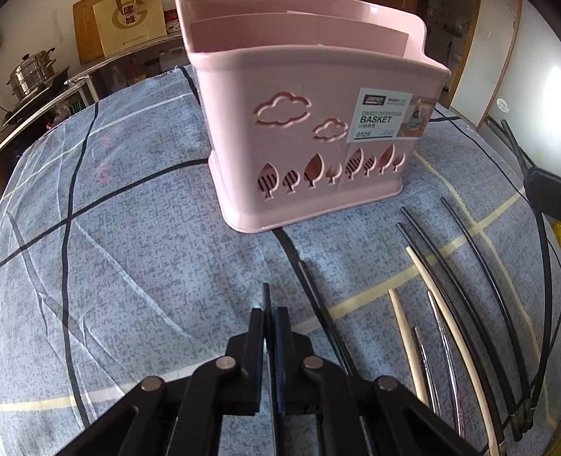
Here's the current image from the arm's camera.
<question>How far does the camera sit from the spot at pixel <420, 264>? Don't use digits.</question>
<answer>five inches</answer>
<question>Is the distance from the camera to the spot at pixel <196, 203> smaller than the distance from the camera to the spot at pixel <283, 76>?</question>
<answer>no</answer>
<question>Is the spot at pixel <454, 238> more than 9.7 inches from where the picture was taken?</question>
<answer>no</answer>
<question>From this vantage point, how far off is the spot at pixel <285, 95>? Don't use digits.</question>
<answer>four inches</answer>
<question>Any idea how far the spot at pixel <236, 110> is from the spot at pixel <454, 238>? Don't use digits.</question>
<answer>seven inches</answer>
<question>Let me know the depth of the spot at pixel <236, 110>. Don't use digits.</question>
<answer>three inches</answer>
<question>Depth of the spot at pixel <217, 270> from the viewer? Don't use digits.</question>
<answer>five inches</answer>
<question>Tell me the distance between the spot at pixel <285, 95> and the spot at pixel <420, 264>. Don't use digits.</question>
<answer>five inches</answer>
